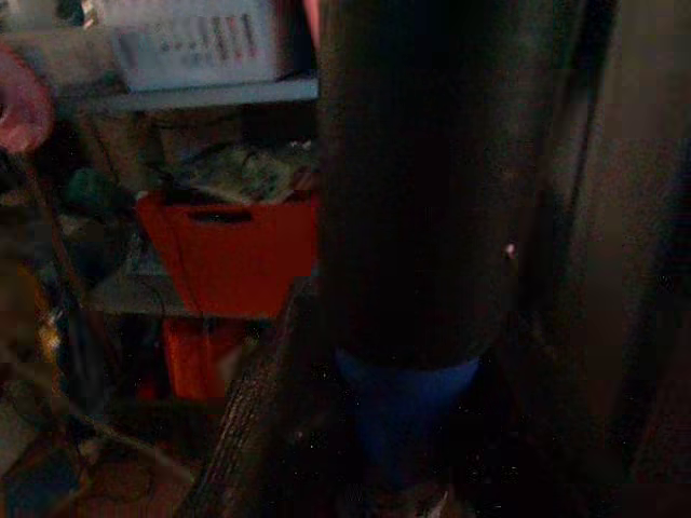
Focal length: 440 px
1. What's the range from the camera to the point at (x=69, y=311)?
34 in
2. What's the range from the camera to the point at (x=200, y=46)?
21 in
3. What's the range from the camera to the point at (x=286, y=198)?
27 in
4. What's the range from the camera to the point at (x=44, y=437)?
42 in
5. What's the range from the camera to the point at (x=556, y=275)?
26 in
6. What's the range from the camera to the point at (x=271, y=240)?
24 in
